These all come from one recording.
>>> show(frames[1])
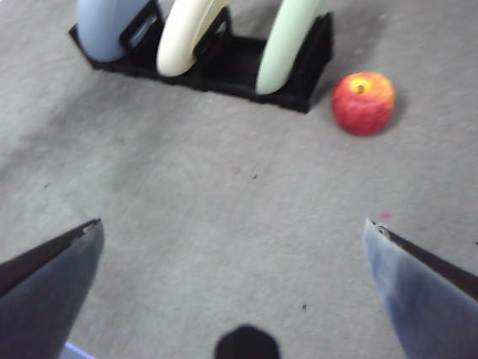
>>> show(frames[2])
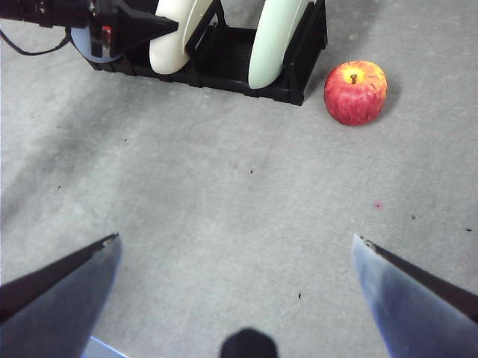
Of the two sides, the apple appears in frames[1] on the right.
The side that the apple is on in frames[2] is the right.
